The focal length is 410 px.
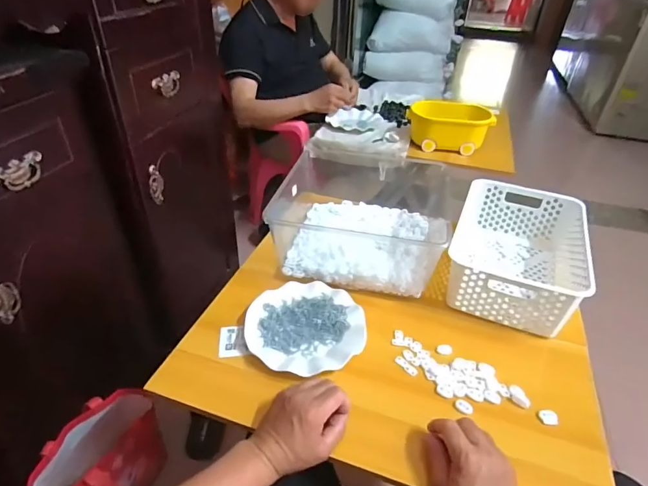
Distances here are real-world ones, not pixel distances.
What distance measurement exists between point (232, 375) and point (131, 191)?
46.1 cm

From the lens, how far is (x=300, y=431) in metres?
0.474

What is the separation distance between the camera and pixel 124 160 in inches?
31.66

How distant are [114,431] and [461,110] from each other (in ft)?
3.886

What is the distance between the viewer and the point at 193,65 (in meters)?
0.925

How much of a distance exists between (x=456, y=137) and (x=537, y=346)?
2.325ft

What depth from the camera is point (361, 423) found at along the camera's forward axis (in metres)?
0.586

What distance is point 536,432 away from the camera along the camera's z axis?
0.545 metres

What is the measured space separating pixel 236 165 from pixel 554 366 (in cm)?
145.2

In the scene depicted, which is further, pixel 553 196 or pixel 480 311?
pixel 553 196

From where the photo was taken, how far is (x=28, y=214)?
2.162 feet

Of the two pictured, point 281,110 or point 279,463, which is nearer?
point 279,463

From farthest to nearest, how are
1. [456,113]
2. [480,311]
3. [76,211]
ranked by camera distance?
[456,113]
[76,211]
[480,311]

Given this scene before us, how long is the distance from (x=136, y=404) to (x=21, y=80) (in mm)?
644

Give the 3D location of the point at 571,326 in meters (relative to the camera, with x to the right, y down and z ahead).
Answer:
(0.400, 0.135, 0.672)

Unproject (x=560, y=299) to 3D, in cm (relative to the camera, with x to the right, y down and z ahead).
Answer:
(34.4, 8.2, 60.7)

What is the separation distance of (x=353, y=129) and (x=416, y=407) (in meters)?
0.949

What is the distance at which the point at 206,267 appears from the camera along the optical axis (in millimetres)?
1158

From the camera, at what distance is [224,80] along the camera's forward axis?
1.350 meters

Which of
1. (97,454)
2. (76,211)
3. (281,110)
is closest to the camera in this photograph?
(76,211)

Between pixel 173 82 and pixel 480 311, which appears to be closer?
pixel 480 311

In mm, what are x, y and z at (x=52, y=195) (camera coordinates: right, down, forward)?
(-454, -79, 692)

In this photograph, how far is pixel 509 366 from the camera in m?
0.688
